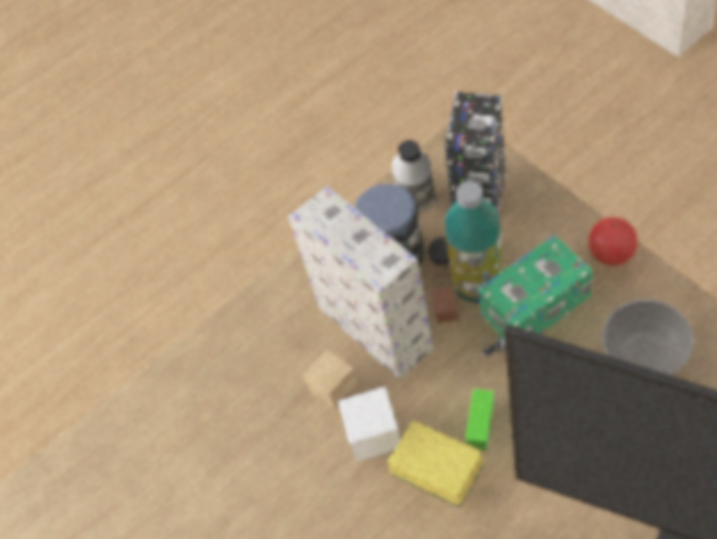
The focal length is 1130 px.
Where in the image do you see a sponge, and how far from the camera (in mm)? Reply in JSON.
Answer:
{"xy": [437, 464], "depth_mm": 1335}

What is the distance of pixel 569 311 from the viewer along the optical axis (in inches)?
57.40

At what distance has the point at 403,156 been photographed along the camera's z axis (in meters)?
1.50

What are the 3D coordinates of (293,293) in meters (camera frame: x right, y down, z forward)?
(-0.085, 0.032, 1.539)

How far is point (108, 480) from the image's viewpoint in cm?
143.1

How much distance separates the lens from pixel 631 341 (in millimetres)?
1420

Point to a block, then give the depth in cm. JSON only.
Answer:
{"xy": [329, 377], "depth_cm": 141.3}

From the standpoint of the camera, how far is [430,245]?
1509 millimetres

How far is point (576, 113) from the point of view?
9.142 ft

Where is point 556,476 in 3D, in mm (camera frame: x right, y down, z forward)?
(213, 224, 1209)

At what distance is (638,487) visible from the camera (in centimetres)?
114.1

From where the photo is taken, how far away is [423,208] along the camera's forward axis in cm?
157.3

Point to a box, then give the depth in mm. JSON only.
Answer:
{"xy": [364, 282], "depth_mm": 1282}
